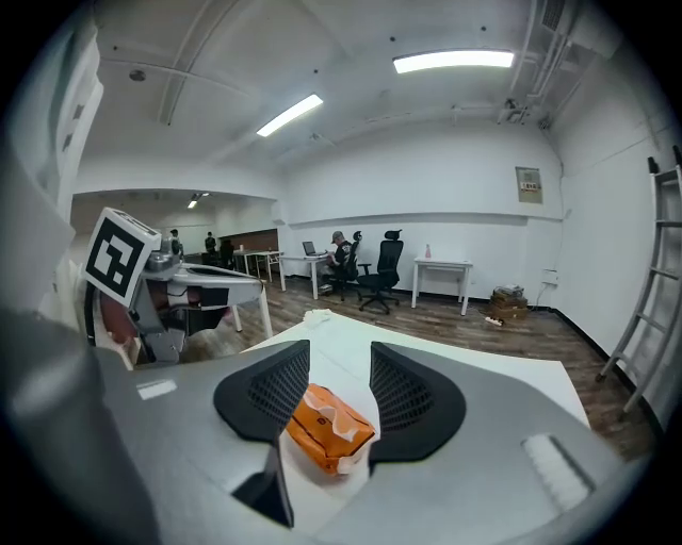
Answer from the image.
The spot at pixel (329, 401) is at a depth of 0.2 m.
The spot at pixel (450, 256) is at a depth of 2.1 m.
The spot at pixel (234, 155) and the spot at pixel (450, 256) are 4.1 m apart.
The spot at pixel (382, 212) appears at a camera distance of 2.4 m.
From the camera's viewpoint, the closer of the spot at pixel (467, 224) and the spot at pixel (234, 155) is the spot at pixel (467, 224).
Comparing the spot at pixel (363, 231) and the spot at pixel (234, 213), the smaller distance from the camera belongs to the spot at pixel (363, 231).
